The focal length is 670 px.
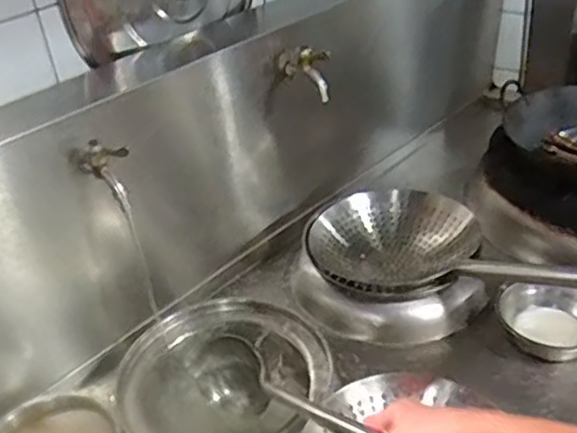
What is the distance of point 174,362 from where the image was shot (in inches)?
39.39

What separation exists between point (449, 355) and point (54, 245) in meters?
0.676

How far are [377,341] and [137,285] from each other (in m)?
0.435

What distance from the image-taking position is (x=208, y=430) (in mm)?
892

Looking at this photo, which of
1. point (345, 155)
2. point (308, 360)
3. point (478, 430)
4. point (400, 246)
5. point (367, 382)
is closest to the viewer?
point (478, 430)

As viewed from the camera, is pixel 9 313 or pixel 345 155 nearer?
pixel 9 313

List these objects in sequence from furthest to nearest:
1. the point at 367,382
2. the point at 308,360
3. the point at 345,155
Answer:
1. the point at 345,155
2. the point at 308,360
3. the point at 367,382

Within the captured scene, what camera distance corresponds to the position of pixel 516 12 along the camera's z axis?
5.425 feet

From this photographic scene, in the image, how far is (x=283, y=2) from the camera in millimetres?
1339

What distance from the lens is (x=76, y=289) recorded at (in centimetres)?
115.3

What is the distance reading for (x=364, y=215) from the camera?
1.266 m

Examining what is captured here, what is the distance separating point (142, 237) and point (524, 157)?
733 mm

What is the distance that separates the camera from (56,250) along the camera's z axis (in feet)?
3.697

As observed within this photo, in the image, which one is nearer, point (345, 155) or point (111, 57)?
point (111, 57)

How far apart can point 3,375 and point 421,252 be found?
2.467ft

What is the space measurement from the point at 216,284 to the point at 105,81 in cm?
43.1

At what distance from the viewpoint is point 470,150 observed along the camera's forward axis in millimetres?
1768

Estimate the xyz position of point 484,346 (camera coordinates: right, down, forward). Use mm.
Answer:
(313, 207, 1076)

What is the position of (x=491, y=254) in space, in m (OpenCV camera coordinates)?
(0.379, 0.070, 1.253)

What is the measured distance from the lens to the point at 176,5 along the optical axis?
42.28 inches

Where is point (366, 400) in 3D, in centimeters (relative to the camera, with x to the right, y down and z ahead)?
(10.2, 24.2, 88.1)

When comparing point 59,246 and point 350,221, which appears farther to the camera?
point 350,221

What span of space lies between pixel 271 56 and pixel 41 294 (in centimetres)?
55.9
